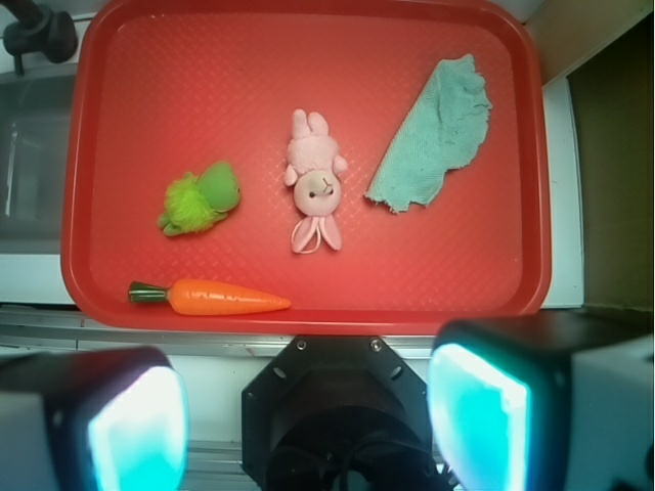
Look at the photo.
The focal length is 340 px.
the crumpled teal cloth located at 435,134 est. width ... 6.8 cm
foreground pick, the green animal located at 200,199 vs the broad red plastic tray located at 308,42 ... the green animal
depth reading for the crumpled teal cloth located at 435,134 ... 28.0 cm
viewer distance to the glossy orange plastic carrot located at 220,297 ... 25.6 cm
